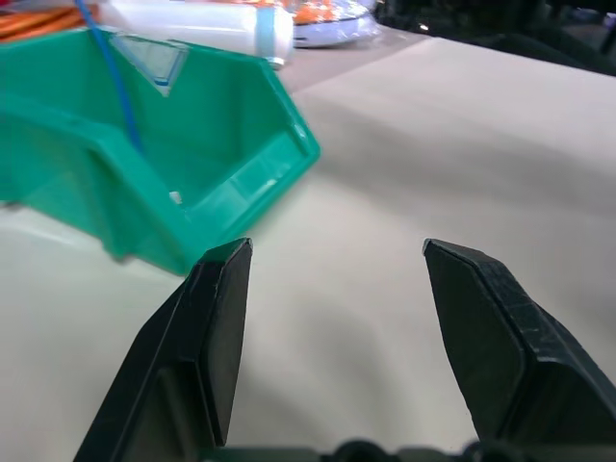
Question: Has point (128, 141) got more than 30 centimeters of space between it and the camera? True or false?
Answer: false

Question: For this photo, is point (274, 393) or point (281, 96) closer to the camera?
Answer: point (274, 393)

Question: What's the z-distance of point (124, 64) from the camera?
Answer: about 24.0 centimeters

